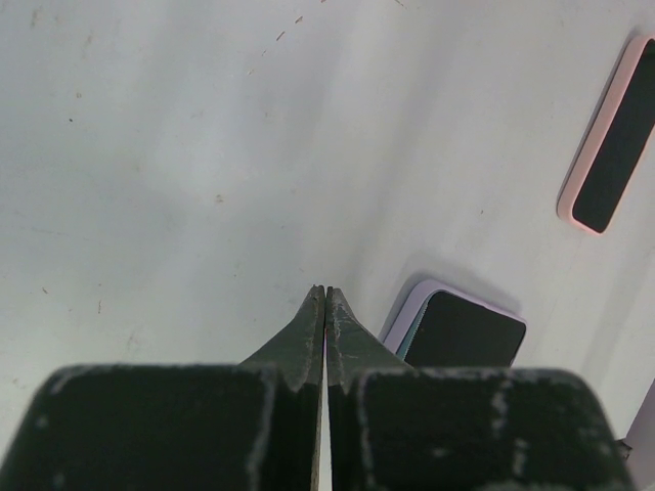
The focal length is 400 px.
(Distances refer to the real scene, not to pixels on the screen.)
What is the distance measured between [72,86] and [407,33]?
0.15m

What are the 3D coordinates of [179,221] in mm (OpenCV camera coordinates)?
(-63, -11, 165)

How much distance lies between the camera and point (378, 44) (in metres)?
0.19

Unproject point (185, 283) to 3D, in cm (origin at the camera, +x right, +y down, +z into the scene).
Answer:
(-6.4, 1.5, 17.5)

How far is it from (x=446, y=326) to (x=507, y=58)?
0.563ft

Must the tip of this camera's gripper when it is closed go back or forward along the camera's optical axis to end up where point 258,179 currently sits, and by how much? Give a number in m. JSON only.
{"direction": "forward", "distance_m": 0.029}

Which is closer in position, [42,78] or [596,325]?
[42,78]

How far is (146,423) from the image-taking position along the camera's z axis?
31 mm

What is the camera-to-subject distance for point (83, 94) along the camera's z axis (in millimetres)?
135

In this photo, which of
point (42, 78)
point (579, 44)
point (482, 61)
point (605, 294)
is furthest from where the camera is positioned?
point (605, 294)

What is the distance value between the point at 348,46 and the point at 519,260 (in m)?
0.22

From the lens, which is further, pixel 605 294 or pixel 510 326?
pixel 605 294

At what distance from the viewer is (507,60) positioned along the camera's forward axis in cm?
23.8

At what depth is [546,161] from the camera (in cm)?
29.1

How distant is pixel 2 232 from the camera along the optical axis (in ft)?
0.44

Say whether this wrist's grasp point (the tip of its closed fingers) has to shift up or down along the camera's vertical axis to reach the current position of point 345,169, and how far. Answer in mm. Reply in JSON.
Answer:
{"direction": "up", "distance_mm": 58}

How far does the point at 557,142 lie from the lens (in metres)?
0.29

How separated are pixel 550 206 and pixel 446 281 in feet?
0.38

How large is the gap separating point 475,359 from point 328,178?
0.633 ft

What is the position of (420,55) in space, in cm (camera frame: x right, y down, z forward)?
(4.6, -9.9, 20.4)

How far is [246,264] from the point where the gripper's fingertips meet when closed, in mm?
55

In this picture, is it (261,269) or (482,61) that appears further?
(482,61)

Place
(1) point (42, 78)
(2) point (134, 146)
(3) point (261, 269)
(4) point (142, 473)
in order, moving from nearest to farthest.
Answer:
(4) point (142, 473), (1) point (42, 78), (2) point (134, 146), (3) point (261, 269)

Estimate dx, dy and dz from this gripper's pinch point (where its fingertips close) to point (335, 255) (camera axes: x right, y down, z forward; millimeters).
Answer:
(4, -14, 64)

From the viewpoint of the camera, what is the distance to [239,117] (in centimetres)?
16.5

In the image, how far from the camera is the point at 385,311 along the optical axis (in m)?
0.25
